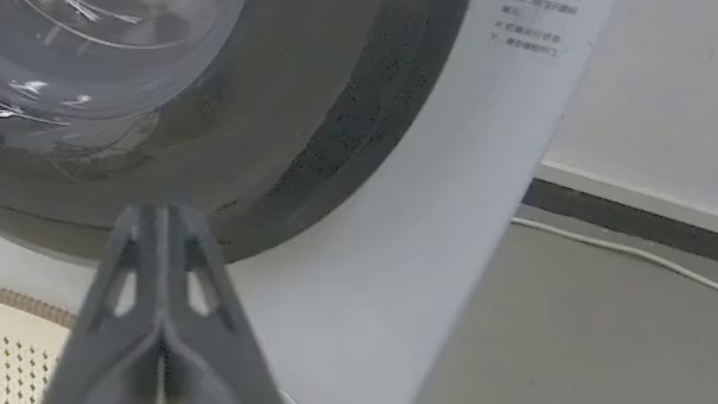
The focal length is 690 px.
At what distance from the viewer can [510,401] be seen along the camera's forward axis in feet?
2.54

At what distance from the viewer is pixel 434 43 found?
299mm

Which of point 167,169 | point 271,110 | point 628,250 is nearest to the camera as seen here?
point 271,110

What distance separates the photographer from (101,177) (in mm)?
399

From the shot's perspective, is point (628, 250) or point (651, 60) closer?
point (651, 60)

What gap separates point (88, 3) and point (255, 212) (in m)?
0.19

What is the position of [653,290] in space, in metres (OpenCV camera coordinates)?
(0.341, 0.106, 0.960)

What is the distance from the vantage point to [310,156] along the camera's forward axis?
34.7cm

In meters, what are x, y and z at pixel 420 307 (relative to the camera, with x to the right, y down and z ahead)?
(0.035, 0.064, 0.452)

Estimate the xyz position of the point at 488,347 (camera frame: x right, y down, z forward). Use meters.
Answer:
(0.134, 0.159, 0.823)

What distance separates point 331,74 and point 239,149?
0.07 meters

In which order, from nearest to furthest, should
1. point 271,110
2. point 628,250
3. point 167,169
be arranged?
point 271,110, point 167,169, point 628,250

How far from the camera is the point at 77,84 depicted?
441 millimetres

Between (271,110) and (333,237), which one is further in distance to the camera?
(333,237)

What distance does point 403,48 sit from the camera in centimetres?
30.6

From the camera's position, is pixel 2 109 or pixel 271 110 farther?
pixel 2 109

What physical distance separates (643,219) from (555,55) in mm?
709

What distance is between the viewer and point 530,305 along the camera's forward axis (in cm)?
89.2

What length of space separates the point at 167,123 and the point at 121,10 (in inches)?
3.90

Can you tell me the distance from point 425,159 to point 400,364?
0.16m

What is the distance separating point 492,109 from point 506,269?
0.59m

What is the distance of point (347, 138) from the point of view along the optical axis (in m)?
0.34

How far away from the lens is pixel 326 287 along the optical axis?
1.520 feet
